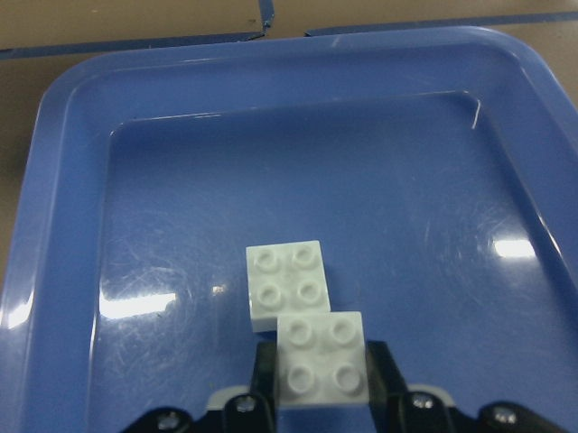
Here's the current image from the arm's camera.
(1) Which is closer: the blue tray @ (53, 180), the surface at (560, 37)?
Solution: blue tray @ (53, 180)
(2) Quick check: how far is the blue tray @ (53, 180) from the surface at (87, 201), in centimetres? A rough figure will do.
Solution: 2
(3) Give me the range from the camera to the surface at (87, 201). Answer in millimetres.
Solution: 204
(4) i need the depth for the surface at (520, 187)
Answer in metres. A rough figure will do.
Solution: 0.22
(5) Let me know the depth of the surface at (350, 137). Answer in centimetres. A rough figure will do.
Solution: 24
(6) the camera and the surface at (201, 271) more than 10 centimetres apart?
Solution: yes
